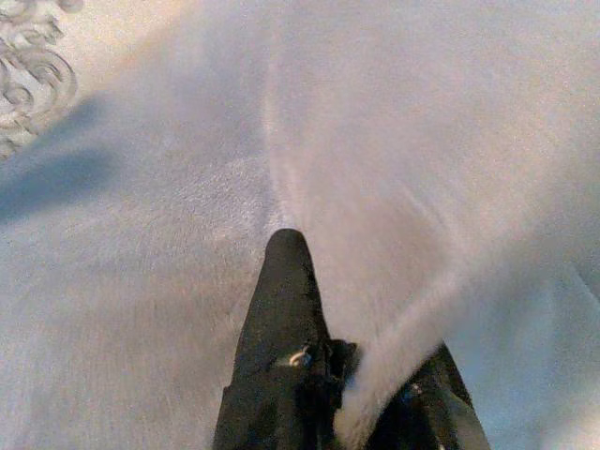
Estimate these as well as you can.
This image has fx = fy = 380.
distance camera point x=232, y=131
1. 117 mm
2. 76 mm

1.

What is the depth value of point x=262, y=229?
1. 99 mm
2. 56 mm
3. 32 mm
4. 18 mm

1.

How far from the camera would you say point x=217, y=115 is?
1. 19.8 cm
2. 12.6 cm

2.

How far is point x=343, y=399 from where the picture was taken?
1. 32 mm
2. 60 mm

2.

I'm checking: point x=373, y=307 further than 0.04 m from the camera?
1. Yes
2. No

1.

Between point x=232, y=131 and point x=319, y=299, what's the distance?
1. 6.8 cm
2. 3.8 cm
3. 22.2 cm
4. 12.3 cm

1.

